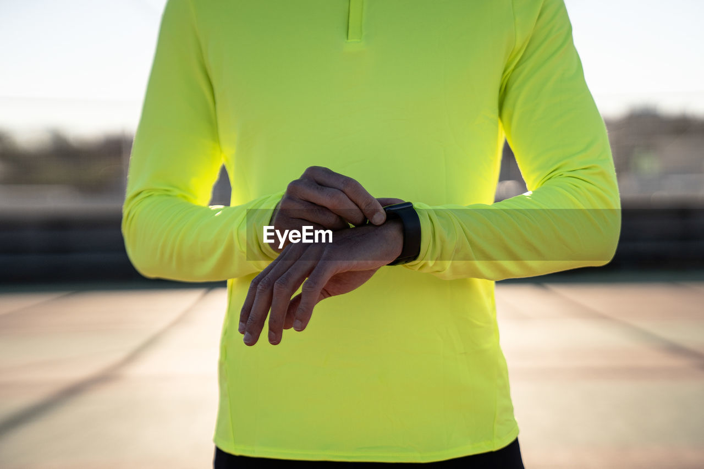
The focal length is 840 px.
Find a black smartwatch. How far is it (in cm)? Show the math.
Position in the image: (407, 231)
Endpoints: (402, 202), (410, 261)
Apparent size = √((410 − 402)² + (261 − 202)²) = 60 px
Real size ≈ 6.2 cm
Depth = focal length × real size / apparent size = 840 × 6.2 / 60 = 86.8 cm
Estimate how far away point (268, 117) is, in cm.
100.0
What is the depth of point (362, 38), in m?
0.996
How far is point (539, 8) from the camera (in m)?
0.995
